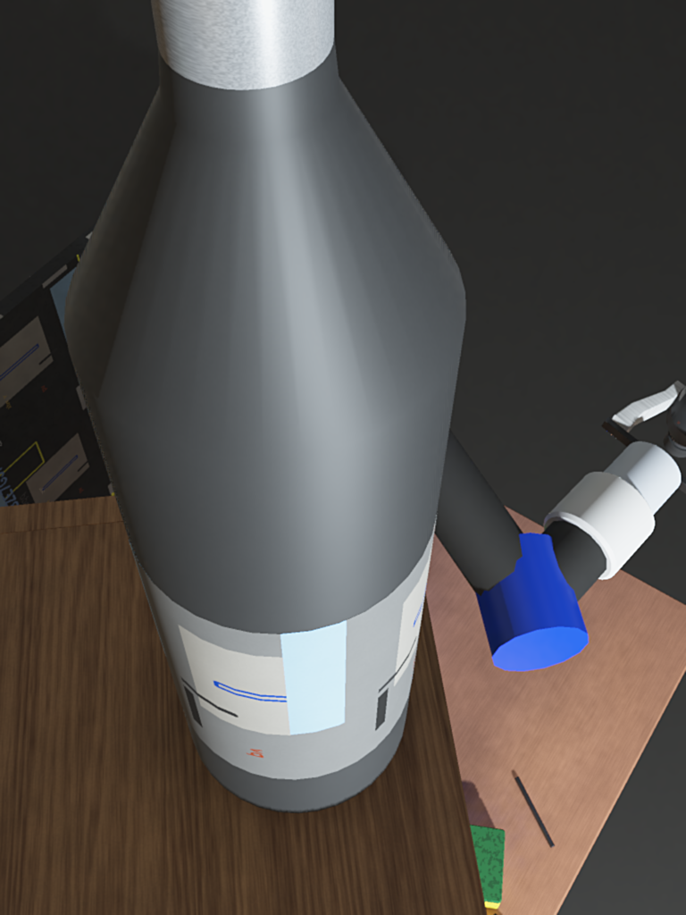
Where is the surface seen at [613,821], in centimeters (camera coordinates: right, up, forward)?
(48.2, -64.9, 182.8)

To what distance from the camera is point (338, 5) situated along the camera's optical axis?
3329 millimetres

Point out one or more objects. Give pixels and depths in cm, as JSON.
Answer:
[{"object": "bottle", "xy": [271, 397], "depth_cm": 19.5}]

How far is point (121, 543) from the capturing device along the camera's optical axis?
458mm

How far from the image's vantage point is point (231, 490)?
21.0 cm

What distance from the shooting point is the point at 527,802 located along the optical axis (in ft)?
3.28

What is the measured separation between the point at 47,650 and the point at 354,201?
300mm

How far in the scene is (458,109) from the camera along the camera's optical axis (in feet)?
9.90

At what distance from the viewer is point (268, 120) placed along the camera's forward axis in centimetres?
17.1

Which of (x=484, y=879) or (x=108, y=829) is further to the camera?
(x=484, y=879)

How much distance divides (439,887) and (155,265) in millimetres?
276

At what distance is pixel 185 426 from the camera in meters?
0.20

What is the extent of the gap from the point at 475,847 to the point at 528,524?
38.1cm

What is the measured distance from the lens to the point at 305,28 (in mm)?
162

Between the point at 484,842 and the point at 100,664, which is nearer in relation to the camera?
the point at 100,664

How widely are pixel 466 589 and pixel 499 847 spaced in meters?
0.29

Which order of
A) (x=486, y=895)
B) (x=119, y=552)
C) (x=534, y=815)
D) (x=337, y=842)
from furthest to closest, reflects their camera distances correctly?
(x=534, y=815), (x=486, y=895), (x=119, y=552), (x=337, y=842)

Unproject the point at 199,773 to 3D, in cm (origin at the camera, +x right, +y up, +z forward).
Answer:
(-5.6, -12.3, 39.8)
